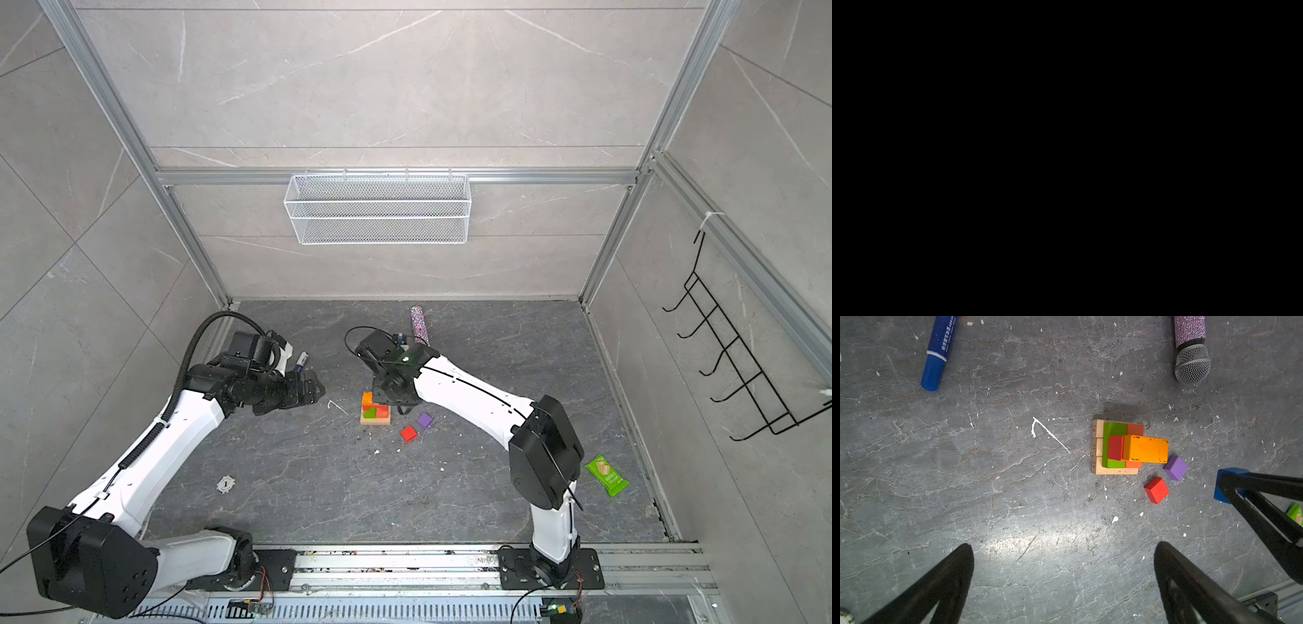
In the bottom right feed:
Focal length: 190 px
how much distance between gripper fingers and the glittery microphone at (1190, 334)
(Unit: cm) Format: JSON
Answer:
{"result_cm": 35.4}
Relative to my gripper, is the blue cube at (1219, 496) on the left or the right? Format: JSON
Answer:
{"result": "right"}
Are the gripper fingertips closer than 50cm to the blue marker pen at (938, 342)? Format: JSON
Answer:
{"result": true}
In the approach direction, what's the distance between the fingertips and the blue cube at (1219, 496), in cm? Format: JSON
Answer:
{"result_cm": 8.3}
